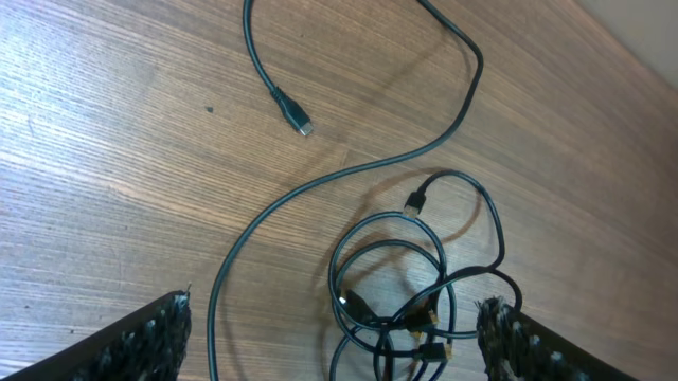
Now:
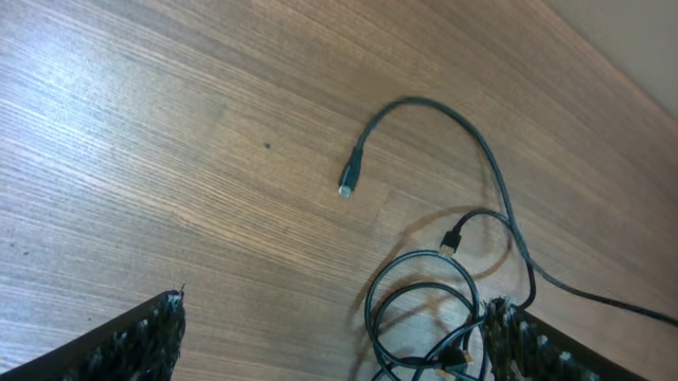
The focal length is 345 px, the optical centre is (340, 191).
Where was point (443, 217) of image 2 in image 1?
[409, 177]
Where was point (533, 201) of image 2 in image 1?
[501, 154]
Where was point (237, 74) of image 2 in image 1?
[167, 31]
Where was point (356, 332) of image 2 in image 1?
[321, 299]
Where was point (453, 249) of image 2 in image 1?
[418, 209]
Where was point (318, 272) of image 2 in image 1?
[277, 240]
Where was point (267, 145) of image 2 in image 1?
[209, 108]
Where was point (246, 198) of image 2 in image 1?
[190, 167]
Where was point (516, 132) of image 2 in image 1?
[481, 83]
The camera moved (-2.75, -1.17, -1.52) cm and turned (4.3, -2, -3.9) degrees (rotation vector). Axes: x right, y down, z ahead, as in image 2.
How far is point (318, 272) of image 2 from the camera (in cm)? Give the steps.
Match in image 1: (277, 240)
Lens distortion: small
Without the rotation = (277, 240) rotated by (-4.3, 2, 3.9) degrees = (285, 262)
Parallax in x = 285 - 318 = -33 px
Pixels from centre = 285 - 340 = -55 px
Depth = (focal length * move right - pixels from centre * move ahead) / parallax = (345 * (-2.75) - (-55) * (-1.52)) / (-33) = (-948.75 - 83.6) / (-33) = -1032.35 / (-33) = 31.3 cm
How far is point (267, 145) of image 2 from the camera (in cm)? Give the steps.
Match in image 1: (209, 108)
Lens distortion: small
Without the rotation = (209, 108) rotated by (-4.3, 2, 3.9) degrees = (229, 128)
Parallax in x = 229 - 267 = -38 px
Pixels from centre = 229 - 340 = -111 px
Depth = (focal length * move right - pixels from centre * move ahead) / parallax = (345 * (-2.75) - (-111) * (-1.52)) / (-38) = (-948.75 - 168.72) / (-38) = -1117.47 / (-38) = 29.4 cm
